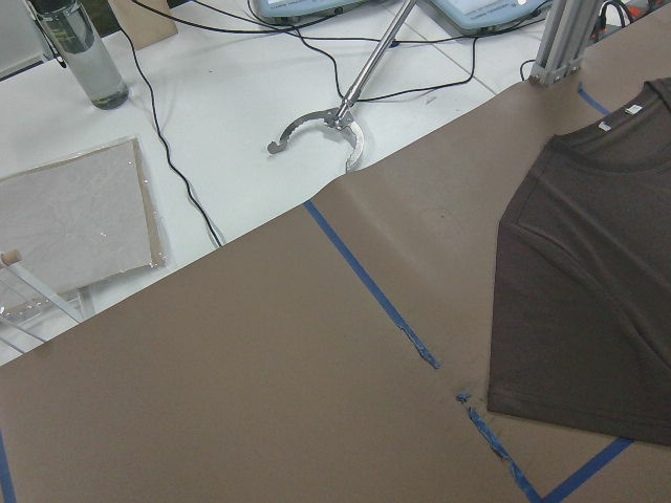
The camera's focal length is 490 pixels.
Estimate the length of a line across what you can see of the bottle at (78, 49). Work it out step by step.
Actual size ≈ 6.6 cm
Edges: (64, 59), (98, 37)
Size in pixels = √((98 − 64)² + (59 − 37)²) = 40 px
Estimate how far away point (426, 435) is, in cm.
45.0
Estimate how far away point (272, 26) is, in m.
0.975
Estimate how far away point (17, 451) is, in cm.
47.5
